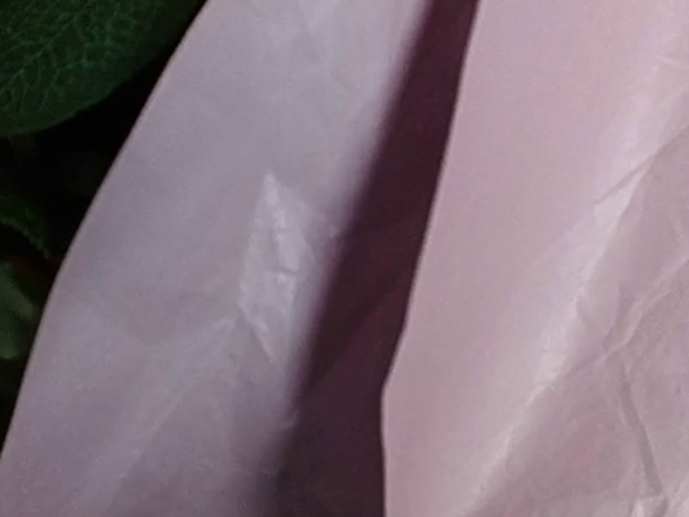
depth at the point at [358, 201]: 3in
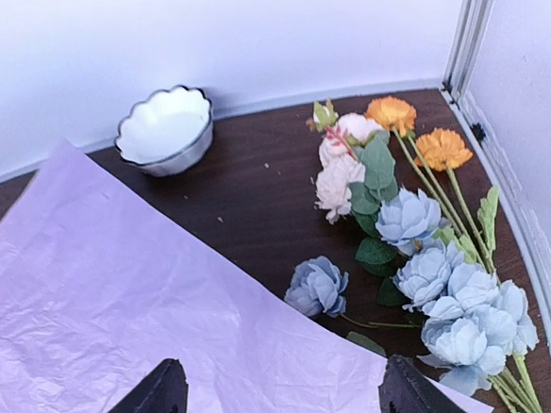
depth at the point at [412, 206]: 10in
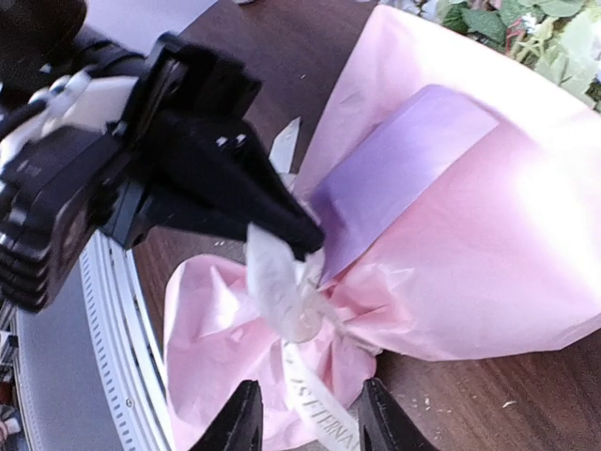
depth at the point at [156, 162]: 5in
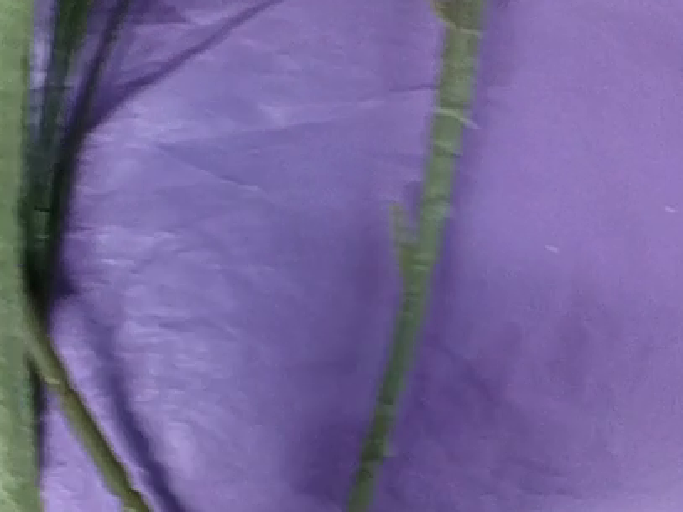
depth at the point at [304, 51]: 5in
